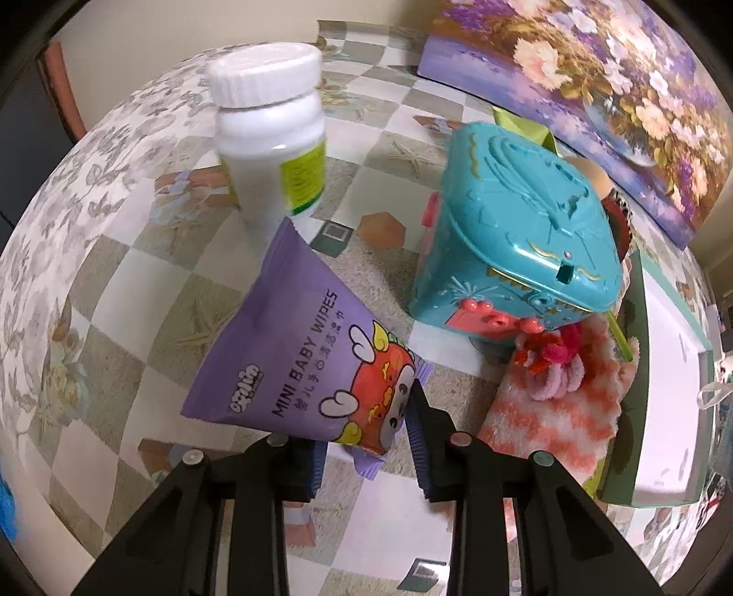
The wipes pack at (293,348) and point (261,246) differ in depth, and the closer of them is the wipes pack at (293,348).
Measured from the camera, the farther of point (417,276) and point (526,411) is point (417,276).
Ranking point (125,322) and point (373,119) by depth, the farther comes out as point (373,119).
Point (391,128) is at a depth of 21 cm.
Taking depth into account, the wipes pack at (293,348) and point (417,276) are 9 cm apart.
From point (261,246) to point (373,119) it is 17 cm.
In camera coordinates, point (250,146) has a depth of 10 cm.
